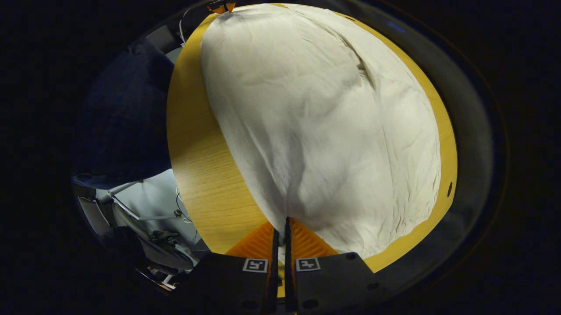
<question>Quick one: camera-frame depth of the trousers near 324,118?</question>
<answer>Approximately 13cm.</answer>
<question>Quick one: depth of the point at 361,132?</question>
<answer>Approximately 14cm.</answer>
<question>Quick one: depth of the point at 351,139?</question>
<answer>Approximately 13cm.</answer>
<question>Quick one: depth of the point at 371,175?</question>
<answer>Approximately 14cm.</answer>
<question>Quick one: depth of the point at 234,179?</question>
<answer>Approximately 13cm.</answer>
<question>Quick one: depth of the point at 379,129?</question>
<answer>Approximately 14cm.</answer>
